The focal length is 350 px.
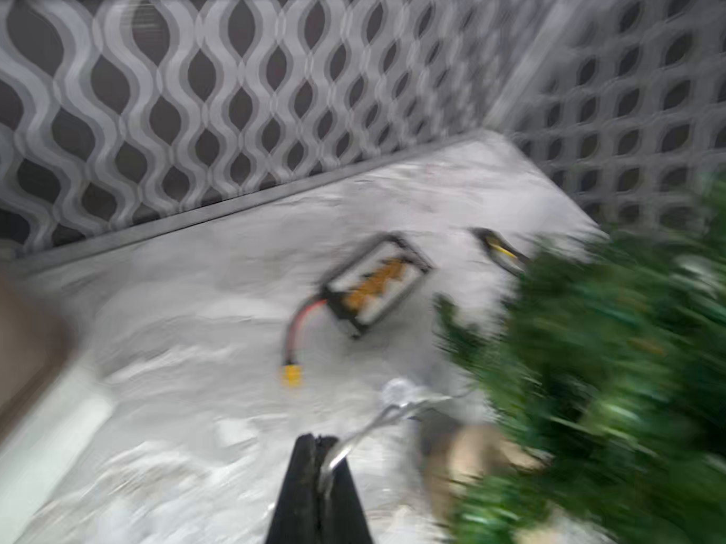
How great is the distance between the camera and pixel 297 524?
6.6 cm

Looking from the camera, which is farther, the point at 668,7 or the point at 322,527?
the point at 668,7

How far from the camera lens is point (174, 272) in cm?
36.7

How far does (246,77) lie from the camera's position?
1.187 ft

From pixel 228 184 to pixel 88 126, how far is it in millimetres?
170

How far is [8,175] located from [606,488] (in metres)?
0.478

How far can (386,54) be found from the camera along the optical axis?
459 millimetres

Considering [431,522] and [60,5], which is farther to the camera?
[431,522]

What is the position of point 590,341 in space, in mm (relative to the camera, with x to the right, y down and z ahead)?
(94, 27, 162)

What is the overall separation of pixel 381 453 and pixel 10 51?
0.432 metres

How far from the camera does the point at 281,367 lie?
1.158ft

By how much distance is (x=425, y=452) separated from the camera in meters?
0.358

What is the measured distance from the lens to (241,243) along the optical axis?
412 mm

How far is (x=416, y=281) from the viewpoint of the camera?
45.1 centimetres

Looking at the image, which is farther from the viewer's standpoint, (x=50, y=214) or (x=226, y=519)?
(x=50, y=214)

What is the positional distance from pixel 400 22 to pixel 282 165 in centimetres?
22.4

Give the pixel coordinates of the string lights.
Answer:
(377, 418)

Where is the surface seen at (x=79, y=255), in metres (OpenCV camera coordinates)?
(-0.308, -0.017, 0.350)
